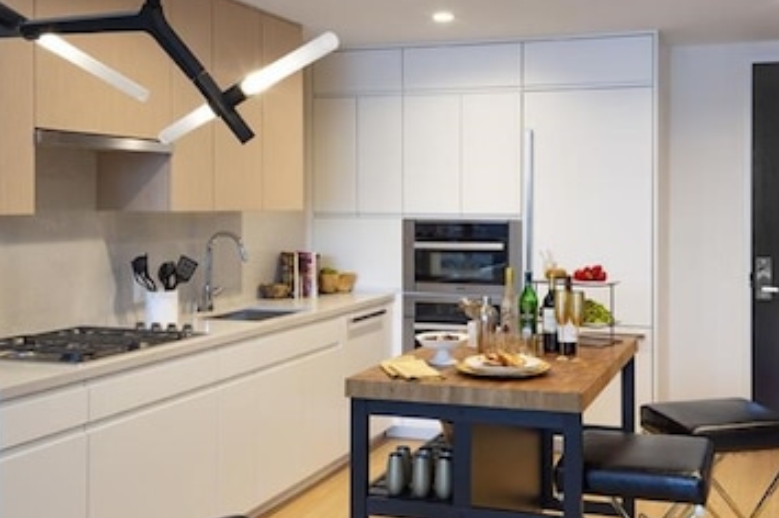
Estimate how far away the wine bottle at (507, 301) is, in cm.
329.4
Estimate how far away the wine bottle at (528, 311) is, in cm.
339.5
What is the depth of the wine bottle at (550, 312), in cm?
328.5
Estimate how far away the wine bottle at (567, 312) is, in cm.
323.8
